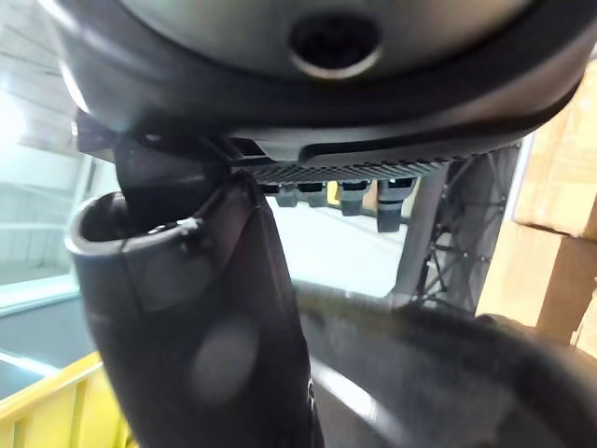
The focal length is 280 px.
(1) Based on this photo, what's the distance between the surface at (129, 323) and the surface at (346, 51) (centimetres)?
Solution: 7 centimetres
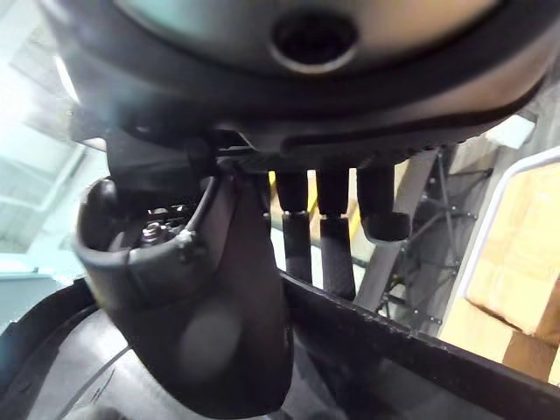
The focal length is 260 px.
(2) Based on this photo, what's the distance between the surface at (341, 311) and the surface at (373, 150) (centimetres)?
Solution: 4 centimetres
